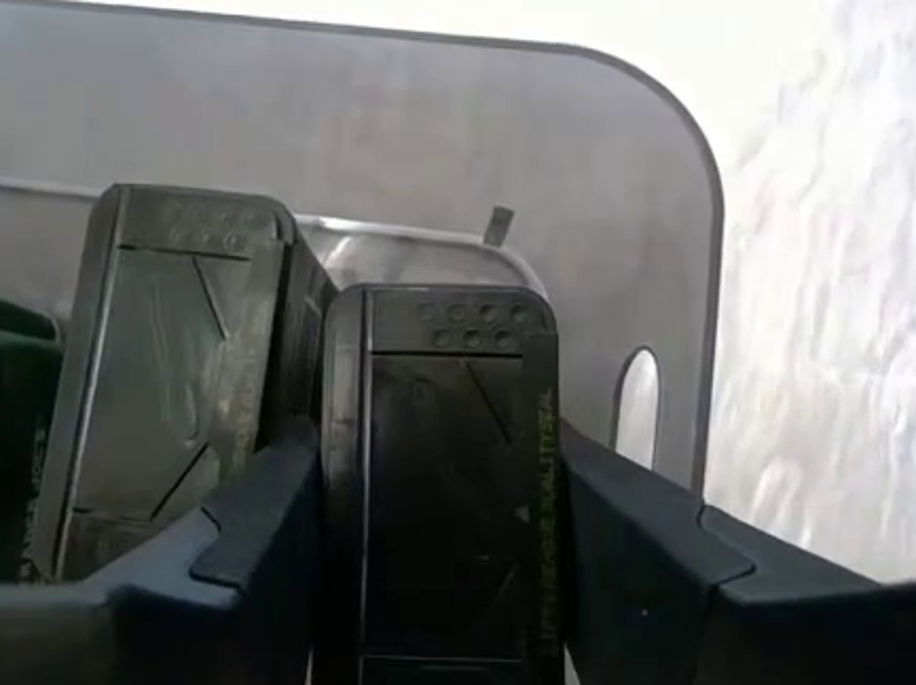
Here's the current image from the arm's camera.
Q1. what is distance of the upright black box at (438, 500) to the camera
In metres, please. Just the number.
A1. 0.084

